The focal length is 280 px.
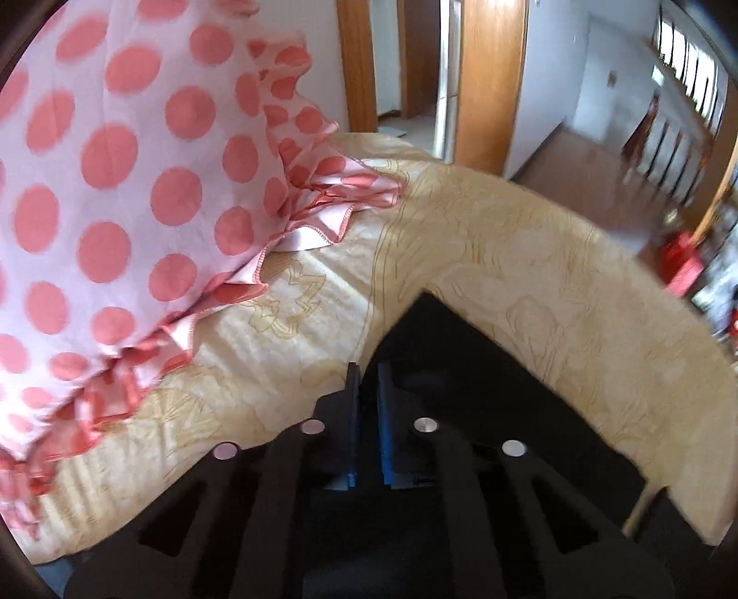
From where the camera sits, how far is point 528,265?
16.3cm

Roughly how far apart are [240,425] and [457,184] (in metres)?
0.225

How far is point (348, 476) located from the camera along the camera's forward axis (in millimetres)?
63

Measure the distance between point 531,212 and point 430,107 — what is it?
8.589 ft

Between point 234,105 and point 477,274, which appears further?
point 477,274

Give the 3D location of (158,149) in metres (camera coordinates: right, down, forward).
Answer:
(-0.097, -0.069, 0.092)

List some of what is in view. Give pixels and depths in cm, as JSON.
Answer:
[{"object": "cream patterned bedsheet", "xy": [508, 258], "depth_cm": 16.6}]

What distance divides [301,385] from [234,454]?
2.63 inches

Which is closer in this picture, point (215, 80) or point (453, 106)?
point (215, 80)

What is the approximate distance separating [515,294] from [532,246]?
0.157ft

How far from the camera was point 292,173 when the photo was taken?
7.69 inches

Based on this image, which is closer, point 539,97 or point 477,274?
point 477,274

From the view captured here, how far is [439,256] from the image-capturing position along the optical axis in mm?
169

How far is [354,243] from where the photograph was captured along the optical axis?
179 mm

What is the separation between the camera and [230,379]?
132 millimetres

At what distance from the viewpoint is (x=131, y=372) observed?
0.127m

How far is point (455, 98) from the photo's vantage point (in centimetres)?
98.4

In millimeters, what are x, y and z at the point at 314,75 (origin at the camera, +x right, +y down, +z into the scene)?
(-71, -297, 287)
